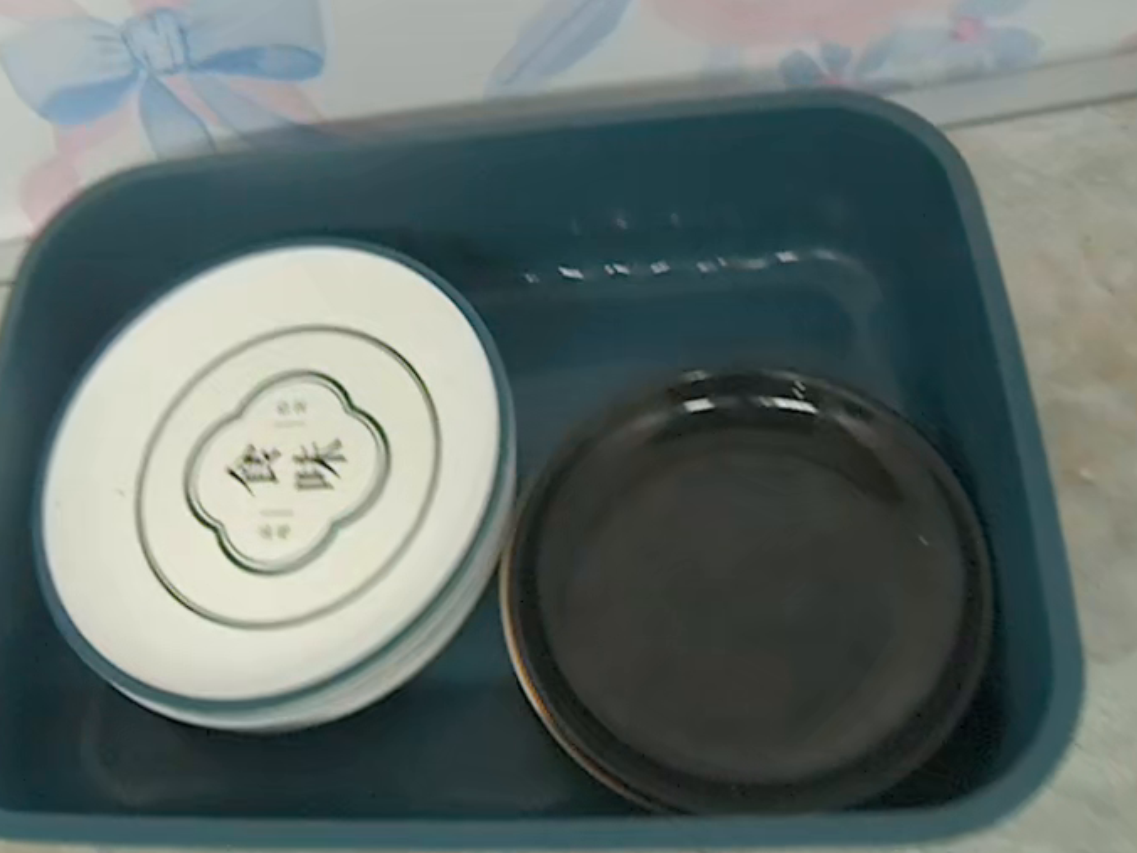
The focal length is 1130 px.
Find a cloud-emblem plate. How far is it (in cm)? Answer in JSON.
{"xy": [274, 483], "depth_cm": 42.8}
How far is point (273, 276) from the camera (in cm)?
46.1
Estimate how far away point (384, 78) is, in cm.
50.5
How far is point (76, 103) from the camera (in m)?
0.511
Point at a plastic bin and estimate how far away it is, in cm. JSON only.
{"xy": [476, 833], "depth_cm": 31.3}
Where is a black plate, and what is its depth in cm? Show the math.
Pixel: (745, 598)
Edge pixels: (502, 593), (994, 593)
Size in pixels = 994 - 502 = 492 px
Physical size ≈ 15.4 cm
Distance = focal length * physical size / size in pixels = 1130 * 15.4 / 492 = 35.4 cm
